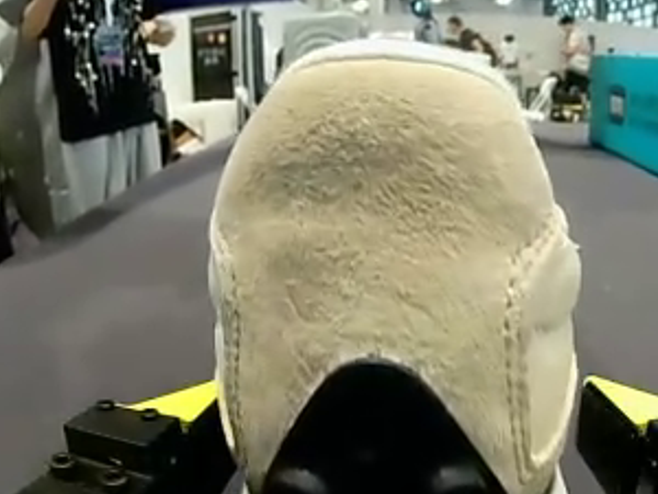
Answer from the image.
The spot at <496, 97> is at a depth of 2 inches.
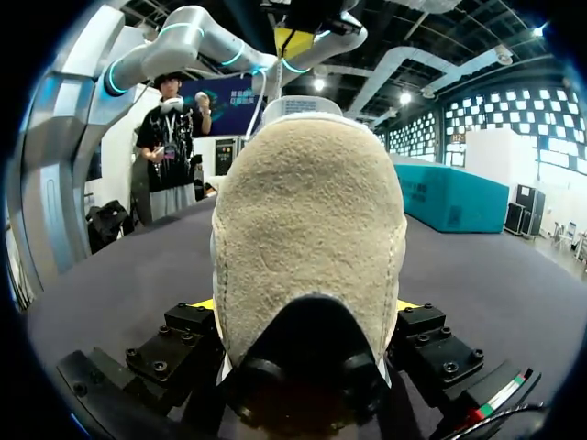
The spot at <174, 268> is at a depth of 7 inches.
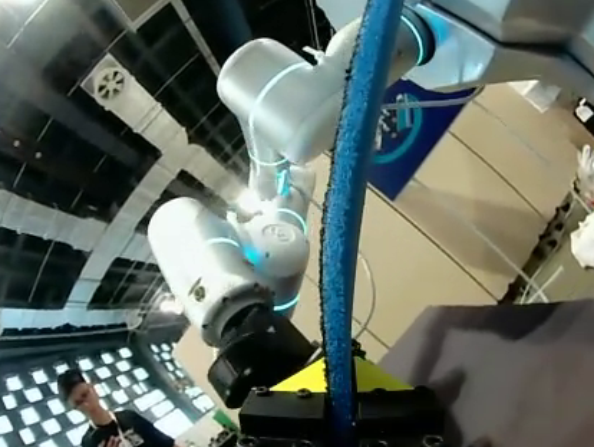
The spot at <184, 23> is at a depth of 149 inches.
